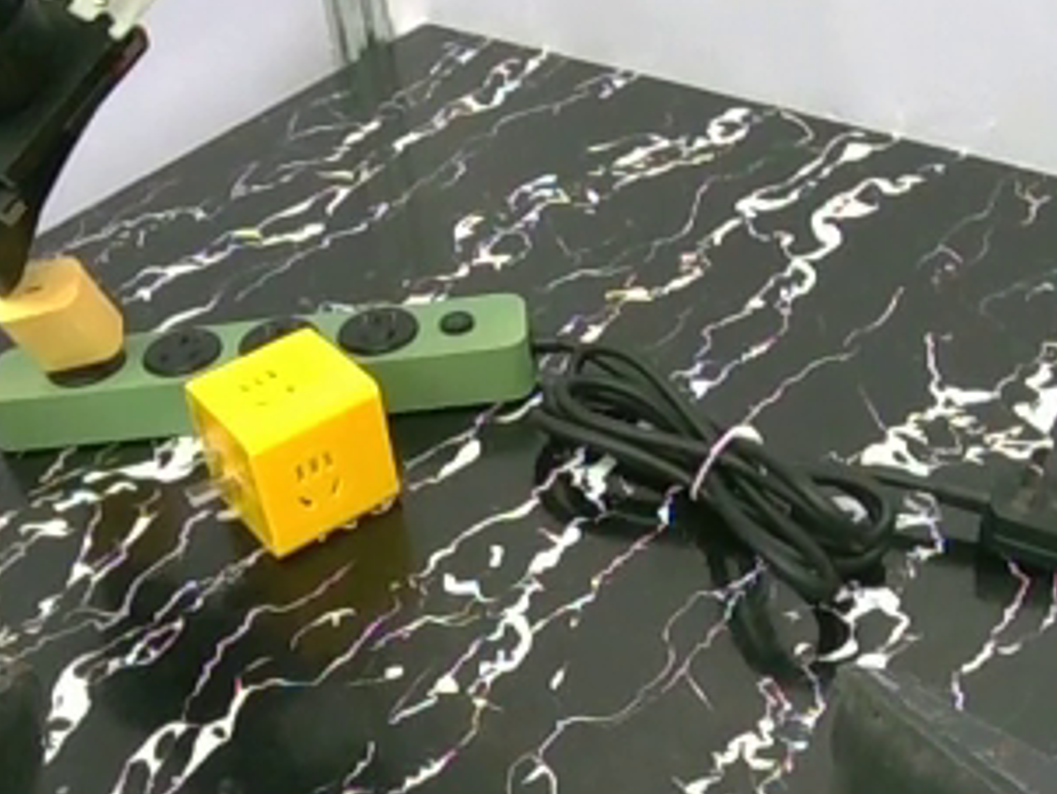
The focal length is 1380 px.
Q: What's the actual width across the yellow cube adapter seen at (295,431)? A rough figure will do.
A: Approx. 7 centimeters.
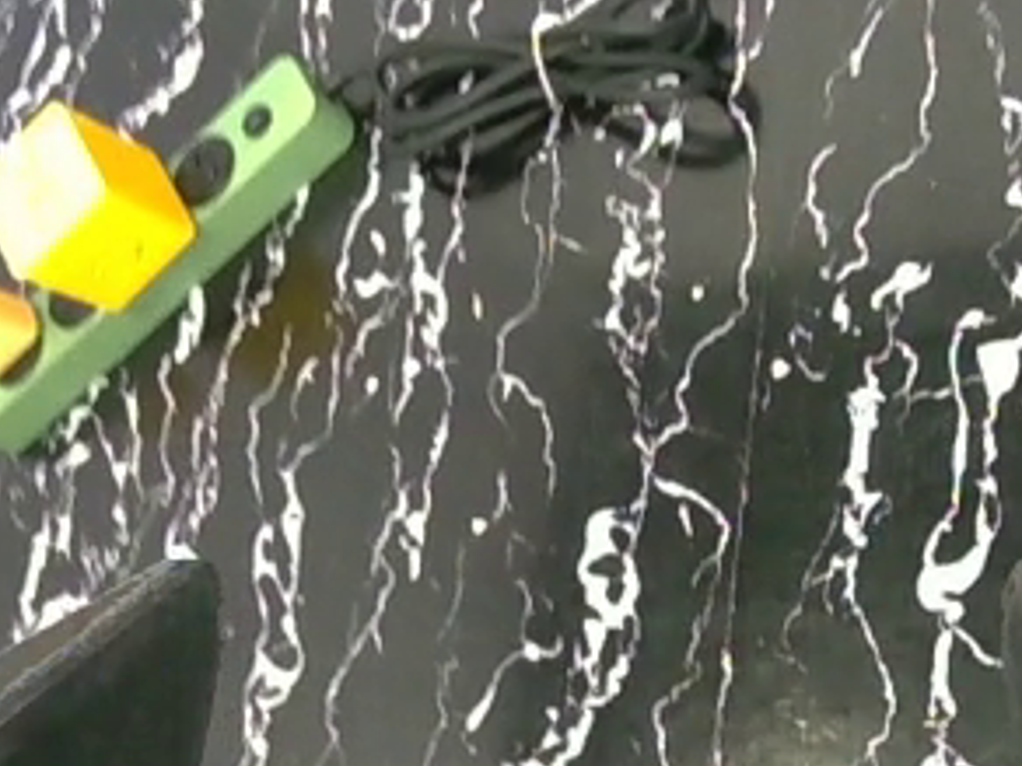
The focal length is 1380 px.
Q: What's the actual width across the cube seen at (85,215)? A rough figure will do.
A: Approx. 8 centimeters.
